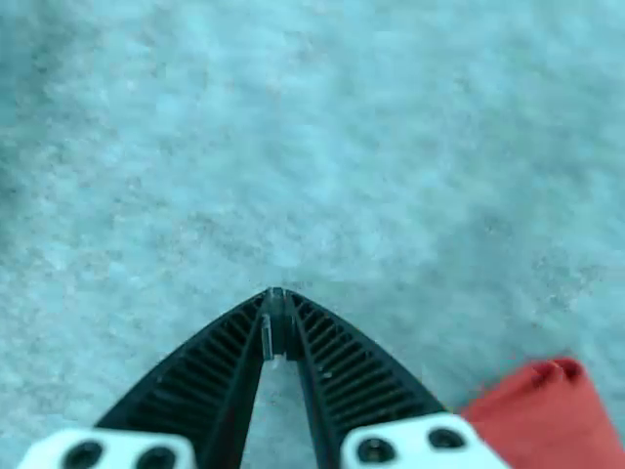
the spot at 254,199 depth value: 138 millimetres
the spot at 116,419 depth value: 81 millimetres
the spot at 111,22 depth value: 128 millimetres
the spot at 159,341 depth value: 140 millimetres
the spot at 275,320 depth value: 118 millimetres
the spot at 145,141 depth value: 133 millimetres
